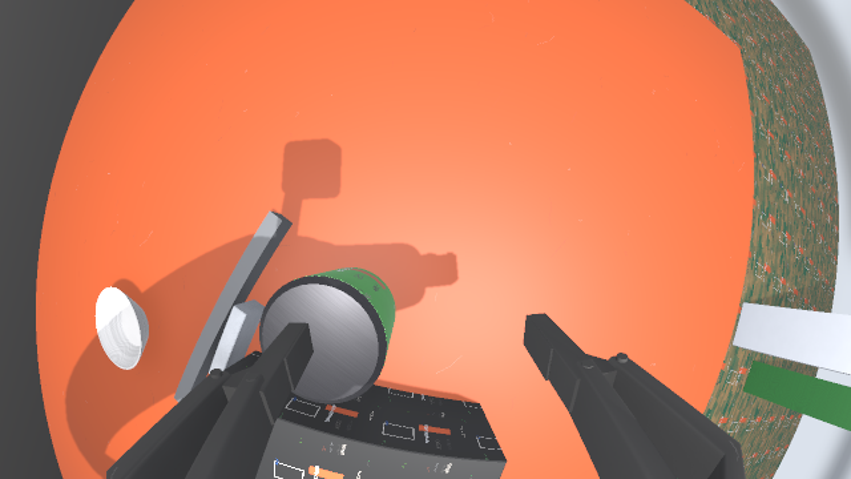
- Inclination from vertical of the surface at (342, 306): 90°
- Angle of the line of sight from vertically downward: 3°
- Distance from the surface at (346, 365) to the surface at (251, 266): 13.9 centimeters
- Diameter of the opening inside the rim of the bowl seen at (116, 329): 8.7 centimeters
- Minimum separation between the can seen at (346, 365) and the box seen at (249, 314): 4.6 centimeters
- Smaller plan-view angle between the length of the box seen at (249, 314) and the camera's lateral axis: 61°
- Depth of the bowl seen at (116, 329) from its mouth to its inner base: 2.9 centimeters
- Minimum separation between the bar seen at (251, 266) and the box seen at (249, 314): 0.7 centimeters
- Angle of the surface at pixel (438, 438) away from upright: 0°
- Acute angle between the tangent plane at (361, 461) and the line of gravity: 90°
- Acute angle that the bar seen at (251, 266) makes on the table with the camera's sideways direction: 55°
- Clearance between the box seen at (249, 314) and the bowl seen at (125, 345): 9.7 centimeters
